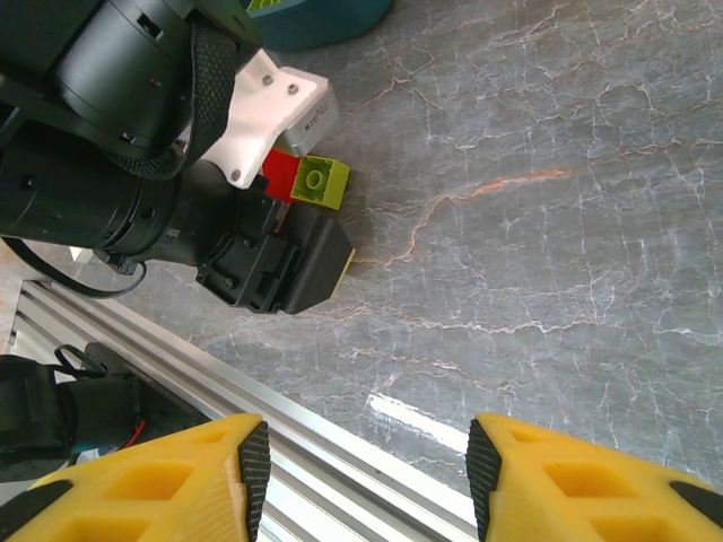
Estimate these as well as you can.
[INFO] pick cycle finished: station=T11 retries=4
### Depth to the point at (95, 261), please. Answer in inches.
19.7 inches.

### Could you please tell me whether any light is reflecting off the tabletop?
Yes, there is a bright streak of reflected light on the tabletop near the bottom of the photo.

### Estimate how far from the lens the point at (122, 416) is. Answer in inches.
15.3 inches.

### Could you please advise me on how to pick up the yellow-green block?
Move the black robot arm clear first, then grip the block gently by two opposite sides.

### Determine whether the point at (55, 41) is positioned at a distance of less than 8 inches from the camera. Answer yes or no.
Yes.

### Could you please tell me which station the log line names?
The log line names station T11.

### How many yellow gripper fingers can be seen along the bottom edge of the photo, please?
Two yellow gripper fingers can be seen along the bottom edge.

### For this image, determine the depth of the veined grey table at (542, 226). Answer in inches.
9.6 inches.

